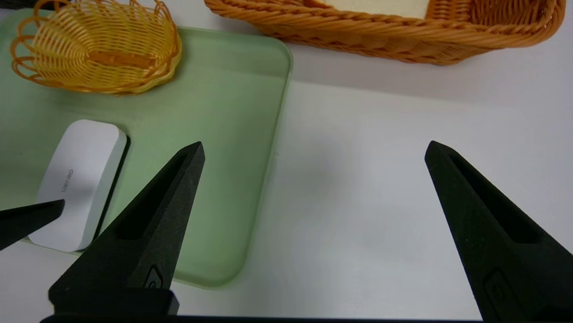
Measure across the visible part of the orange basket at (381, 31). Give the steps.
True size ≈ 25.6 cm
Opposite edges: (262, 32), (555, 32)
Size in the image = 555 - 262 = 293 px
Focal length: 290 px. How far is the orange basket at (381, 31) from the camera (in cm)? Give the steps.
Distance = focal length × true size / size in the image = 290 × 25.6 / 293 = 25.3 cm
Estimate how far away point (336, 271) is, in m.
0.27
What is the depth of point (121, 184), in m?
0.31
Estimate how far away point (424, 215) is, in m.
0.28
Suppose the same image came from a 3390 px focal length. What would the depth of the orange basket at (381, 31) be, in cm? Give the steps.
Distance = focal length × true size / size in the image = 3390 × 25.6 / 293 = 296.2 cm
